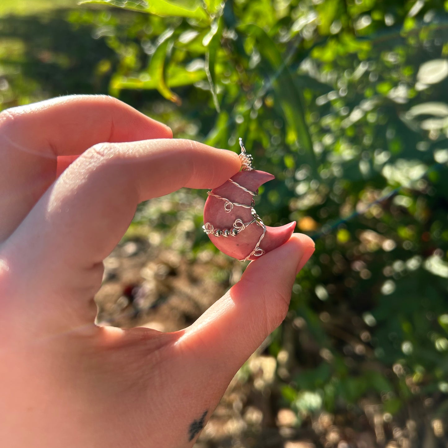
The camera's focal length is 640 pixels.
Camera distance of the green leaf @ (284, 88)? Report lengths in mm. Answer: 366 millimetres
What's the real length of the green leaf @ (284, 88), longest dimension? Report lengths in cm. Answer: 9.0 centimetres
